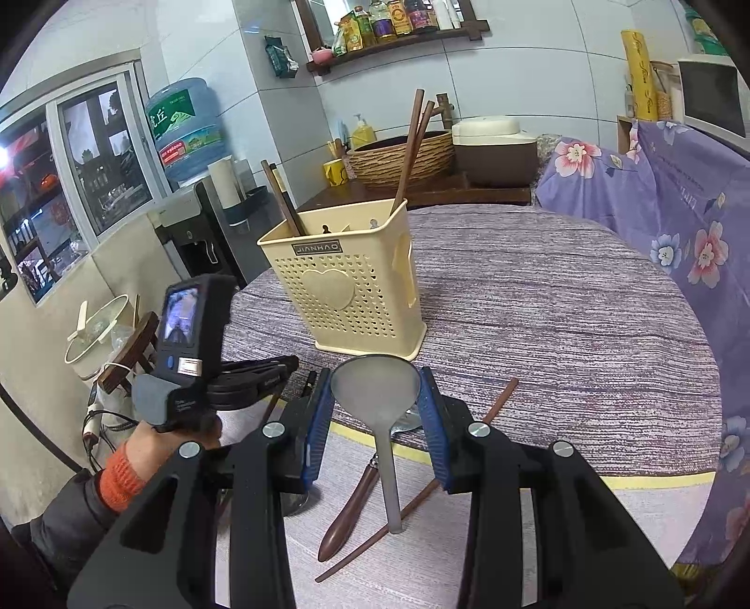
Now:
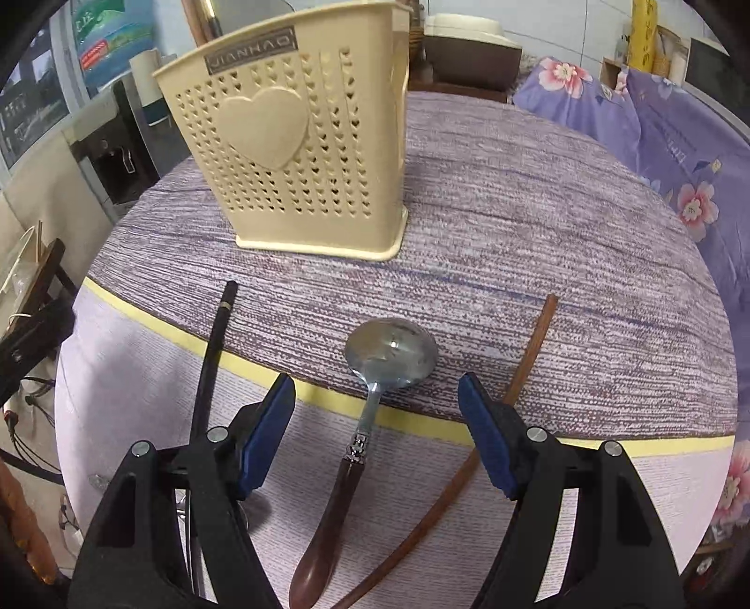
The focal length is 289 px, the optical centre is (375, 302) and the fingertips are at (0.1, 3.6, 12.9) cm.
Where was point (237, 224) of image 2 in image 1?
[316, 334]
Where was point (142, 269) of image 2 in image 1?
[244, 354]
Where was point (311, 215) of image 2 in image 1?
[362, 334]
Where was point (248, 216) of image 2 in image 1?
[323, 331]
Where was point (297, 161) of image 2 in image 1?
[351, 306]
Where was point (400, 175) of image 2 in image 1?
[413, 308]
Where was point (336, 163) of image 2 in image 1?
[372, 308]
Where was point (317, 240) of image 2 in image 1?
[366, 349]
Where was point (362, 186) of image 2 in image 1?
[388, 321]
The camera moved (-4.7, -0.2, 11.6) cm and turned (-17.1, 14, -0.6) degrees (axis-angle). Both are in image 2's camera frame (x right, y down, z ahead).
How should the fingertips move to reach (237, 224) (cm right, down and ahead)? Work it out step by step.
In image 1: (316, 334)
Lens distortion: too large to triangulate
Depth by eye: about 19.4 cm
Right of the camera: about -10.4 cm
Down from the camera: about -5.9 cm
From the fingertips = (right, down, depth) - fingertips = (-10.4, -5.9, 19.4) - (0.1, 3.6, 12.9) = (-10.5, -9.5, 6.5) cm
Would the fingertips close on that exact spot? no
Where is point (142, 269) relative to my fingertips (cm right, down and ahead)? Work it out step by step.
In image 1: (244, 354)
Lens distortion: too large to triangulate
Depth by eye: about 21.4 cm
Right of the camera: about -23.0 cm
Down from the camera: about -3.3 cm
From the fingertips = (right, down, depth) - fingertips = (-23.0, -3.3, 21.4) - (0.1, 3.6, 12.9) = (-23.1, -6.9, 8.5) cm
Would the fingertips close on that exact spot? no
